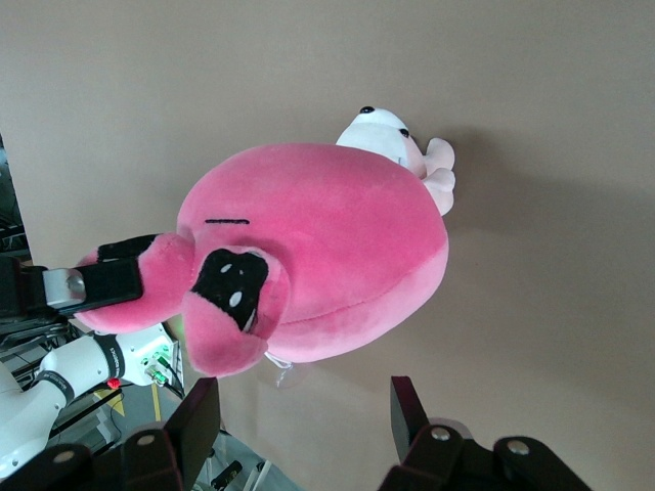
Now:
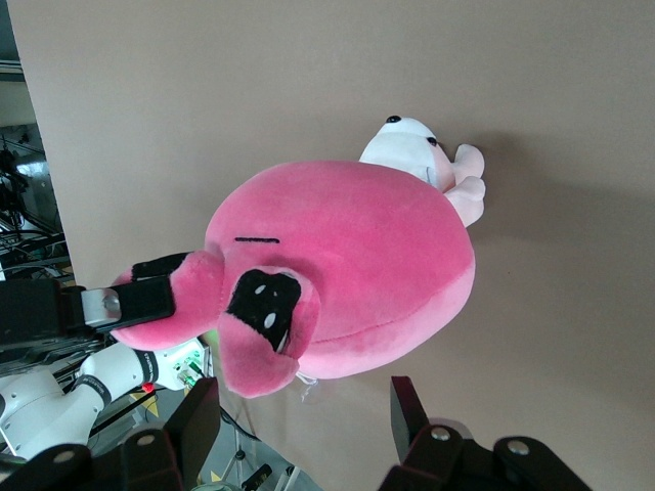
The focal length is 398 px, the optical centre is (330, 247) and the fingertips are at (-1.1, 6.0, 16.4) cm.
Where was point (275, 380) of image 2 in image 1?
[241, 359]
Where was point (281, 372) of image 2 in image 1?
[248, 352]
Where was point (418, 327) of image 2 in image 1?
[390, 308]
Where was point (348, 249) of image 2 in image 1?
[318, 229]
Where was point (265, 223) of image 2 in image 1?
[235, 204]
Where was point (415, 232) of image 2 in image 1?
[386, 213]
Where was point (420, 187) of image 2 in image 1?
[392, 169]
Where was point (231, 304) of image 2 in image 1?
[197, 283]
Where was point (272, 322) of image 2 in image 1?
[238, 301]
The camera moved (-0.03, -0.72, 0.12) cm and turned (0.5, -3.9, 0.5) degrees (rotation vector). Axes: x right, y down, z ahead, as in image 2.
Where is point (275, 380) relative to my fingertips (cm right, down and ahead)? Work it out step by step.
In image 1: (241, 359)
Lens distortion: small
Corrected for the turn = (241, 359) rotated by (-0.5, 3.9, -0.5) degrees = (270, 362)
Parallax in y = 362 − 380 = -18 px
Pixels from centre = 362 − 247 = 115 px
Depth = (focal length × move down − pixels from centre × move ahead) / parallax = (398 × (-0.72) − 115 × 0.12) / (-18) = (-286.56 − 13.8) / (-18) = -300.36 / (-18) = 16.7 cm
Right of the camera = (x − centre x) × depth / focal length = (275 − 330) × 16.7 / 398 = -2.3 cm
Down from the camera = (y − centre y) × depth / focal length = (380 − 247) × 16.7 / 398 = 5.6 cm
Offset = (right, down, depth) − fingertips = (-2.3, 5.6, 16.7) − (-1.1, 6.0, 16.4) = (-1.2, -0.4, 0.3) cm
If I closed now, would that point be between the fingertips? yes
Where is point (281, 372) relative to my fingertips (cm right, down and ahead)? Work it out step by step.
In image 1: (248, 352)
Lens distortion: small
Corrected for the turn = (248, 352) rotated by (-0.5, 3.9, -0.5) degrees = (277, 355)
Parallax in y = 355 − 372 = -17 px
Pixels from centre = 355 − 247 = 108 px
Depth = (focal length × move down − pixels from centre × move ahead) / parallax = (398 × (-0.72) − 108 × 0.12) / (-17) = (-286.56 − 12.96) / (-17) = -299.52 / (-17) = 17.6 cm
Right of the camera = (x − centre x) × depth / focal length = (281 − 330) × 17.6 / 398 = -2.2 cm
Down from the camera = (y − centre y) × depth / focal length = (372 − 247) × 17.6 / 398 = 5.5 cm
Offset = (right, down, depth) − fingertips = (-2.2, 5.5, 17.6) − (-1.1, 6.0, 16.4) = (-1.1, -0.5, 1.2) cm
If I closed now, would that point be between the fingertips? maybe
